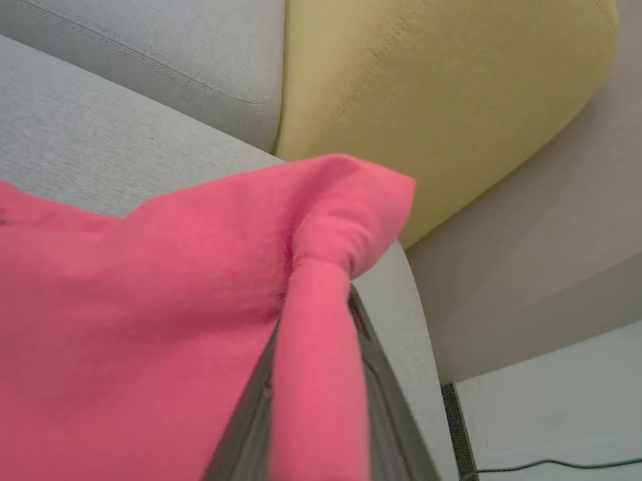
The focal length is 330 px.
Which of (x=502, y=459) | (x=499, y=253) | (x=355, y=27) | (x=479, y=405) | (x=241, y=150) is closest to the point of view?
(x=241, y=150)

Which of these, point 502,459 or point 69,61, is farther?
point 502,459

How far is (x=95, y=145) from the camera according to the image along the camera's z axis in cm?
24.8

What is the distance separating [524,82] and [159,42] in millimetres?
440

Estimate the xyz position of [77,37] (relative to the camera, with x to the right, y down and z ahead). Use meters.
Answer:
(-0.272, -0.227, 0.373)

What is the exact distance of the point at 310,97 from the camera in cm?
47.1

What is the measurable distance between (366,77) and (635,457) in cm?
62.3

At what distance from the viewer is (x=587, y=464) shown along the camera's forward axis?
1.499ft

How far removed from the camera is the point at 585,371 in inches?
19.98

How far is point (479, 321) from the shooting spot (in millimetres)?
498

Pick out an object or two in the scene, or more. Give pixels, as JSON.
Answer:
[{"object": "garment", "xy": [92, 321]}, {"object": "dark cable", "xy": [602, 465]}]

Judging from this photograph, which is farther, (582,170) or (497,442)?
(497,442)

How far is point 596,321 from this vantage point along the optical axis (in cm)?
47.1

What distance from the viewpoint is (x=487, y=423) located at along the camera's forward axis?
1.994 ft

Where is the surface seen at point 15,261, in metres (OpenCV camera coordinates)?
(-0.135, 0.009, 0.141)

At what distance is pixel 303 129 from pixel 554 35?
30.7cm

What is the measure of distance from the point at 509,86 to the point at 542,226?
0.197 m

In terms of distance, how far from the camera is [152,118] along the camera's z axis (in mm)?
310
